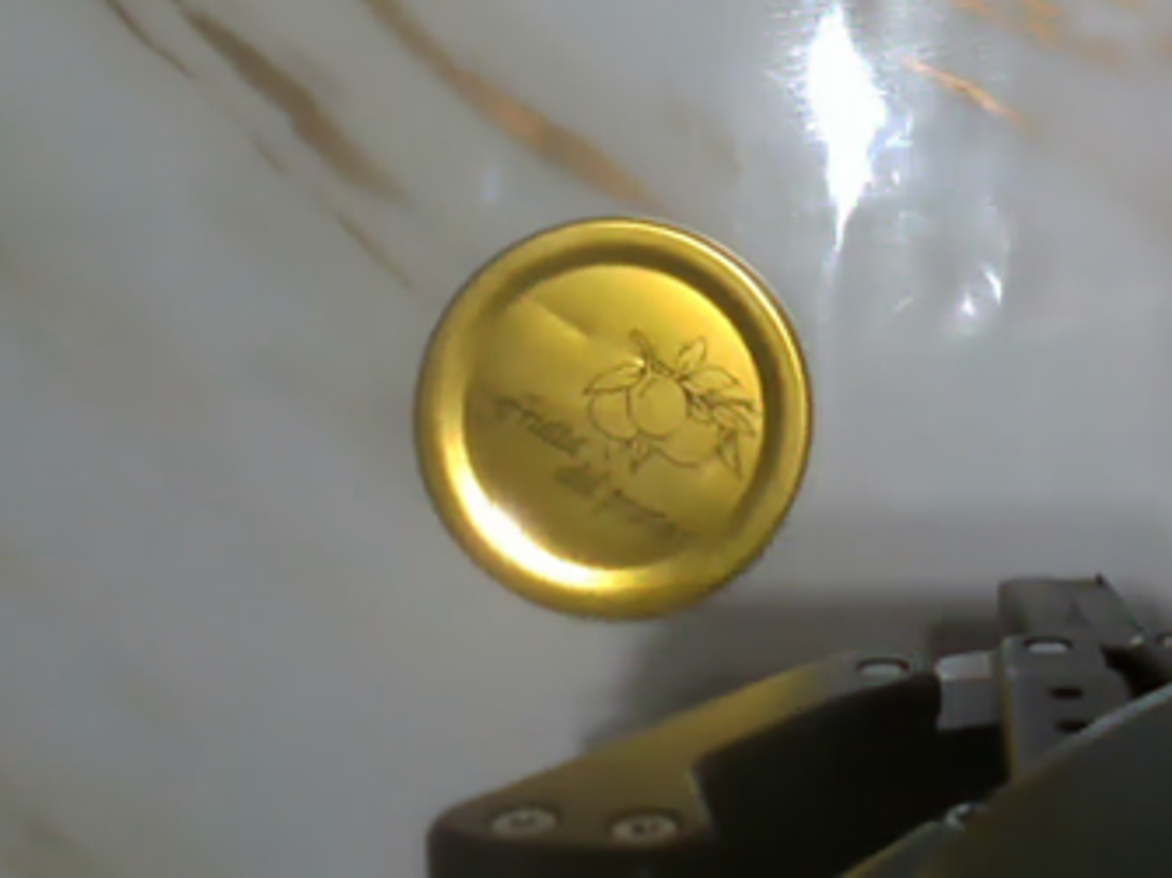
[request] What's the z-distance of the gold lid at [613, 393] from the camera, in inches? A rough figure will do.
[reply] Along the camera's viewing axis, the gold lid at [613, 393] is 11 in out.
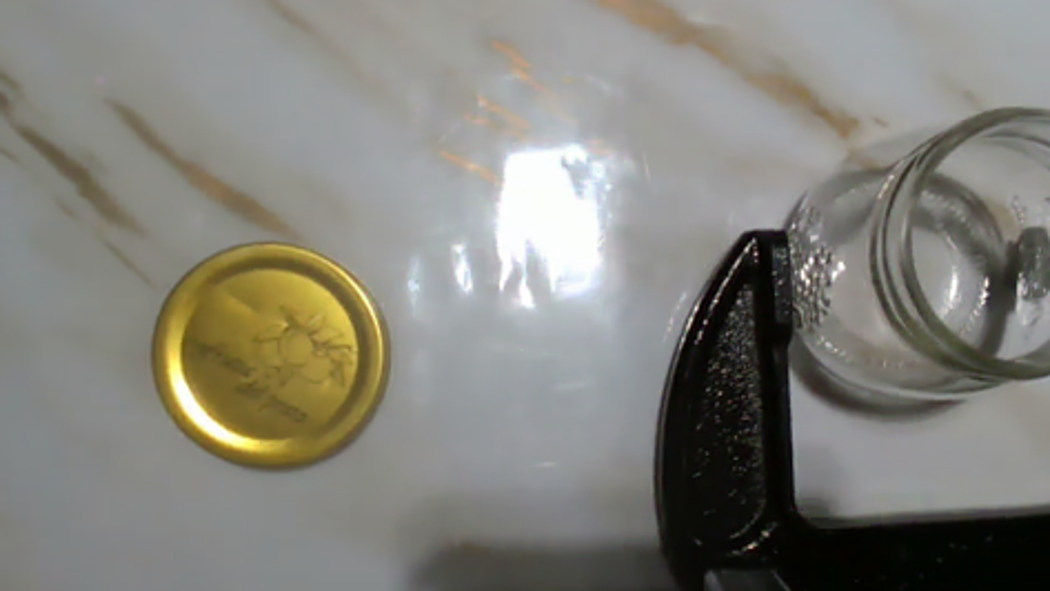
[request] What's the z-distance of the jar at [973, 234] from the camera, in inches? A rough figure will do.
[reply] Along the camera's viewing axis, the jar at [973, 234] is 13 in out.
